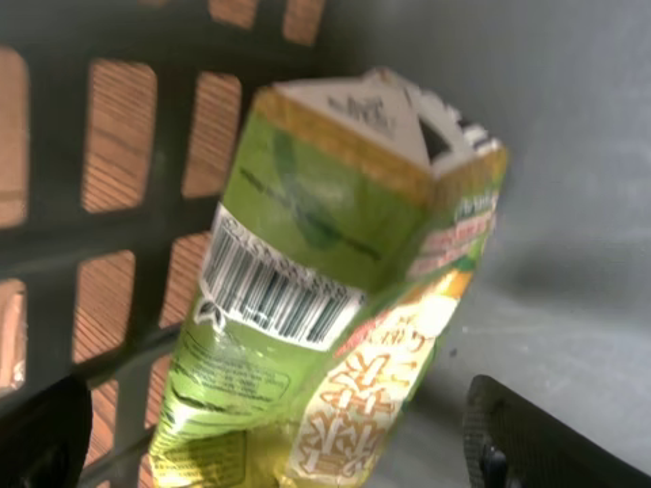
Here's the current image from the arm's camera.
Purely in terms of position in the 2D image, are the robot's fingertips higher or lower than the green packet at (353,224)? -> Lower.
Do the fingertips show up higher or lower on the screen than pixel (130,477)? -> Higher.
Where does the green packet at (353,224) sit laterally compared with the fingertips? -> Right 1.5 cm.
